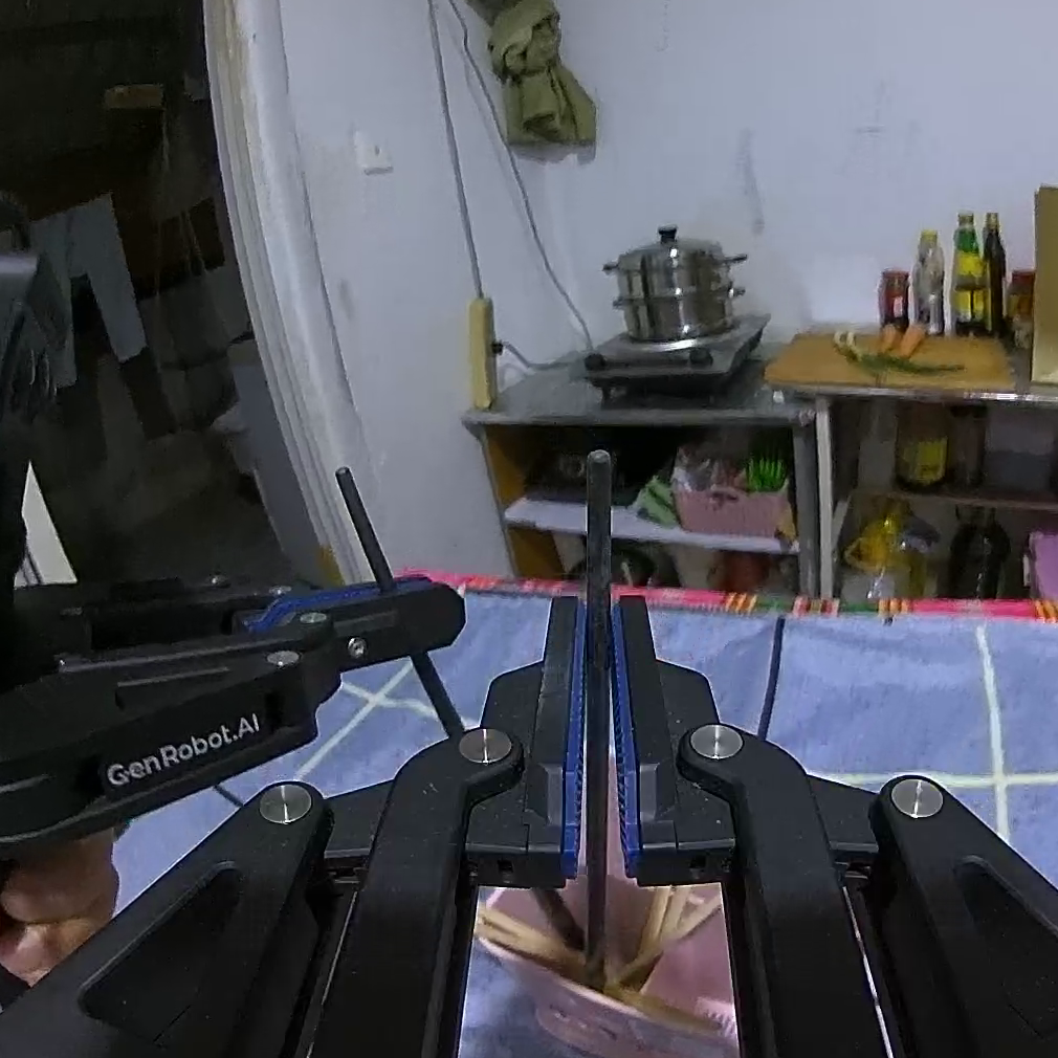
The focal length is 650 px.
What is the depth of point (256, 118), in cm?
96.3
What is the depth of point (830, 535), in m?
1.152
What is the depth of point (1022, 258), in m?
1.133
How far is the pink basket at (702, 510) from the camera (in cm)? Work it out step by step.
True size ≈ 22.3 cm
Edges: (678, 513), (790, 512)
Size in pixels = √((790 − 678)² + (513 − 512)²) = 112 px
Depth = focal length × true size / size in pixels = 650 × 22.3 / 112 = 129.4 cm
